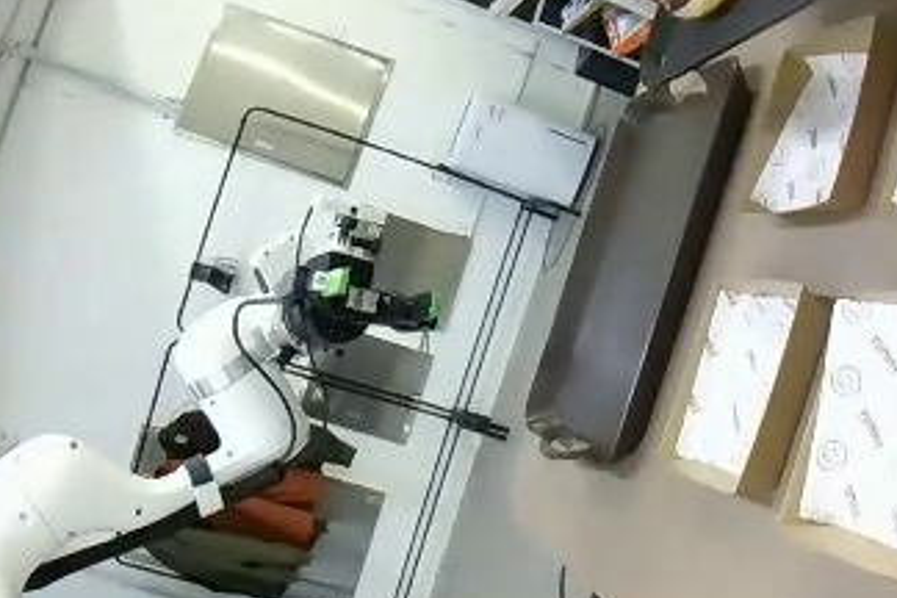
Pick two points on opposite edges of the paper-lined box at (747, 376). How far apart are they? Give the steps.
Physical span: about 14.7 cm
Edges: (712, 485), (779, 283)
Span in pixels = sqrt((779 - 712)^2 + (485 - 283)^2) = 213 px
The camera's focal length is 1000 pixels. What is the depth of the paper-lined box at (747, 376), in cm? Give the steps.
Distance = focal length * physical span / span in pixels = 1000 * 14.7 / 213 = 69.0 cm
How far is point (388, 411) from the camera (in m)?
4.256
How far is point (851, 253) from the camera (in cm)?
63.5
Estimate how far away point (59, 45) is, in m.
3.608
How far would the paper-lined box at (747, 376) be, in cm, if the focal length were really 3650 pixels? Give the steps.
Distance = focal length * physical span / span in pixels = 3650 * 14.7 / 213 = 251.9 cm
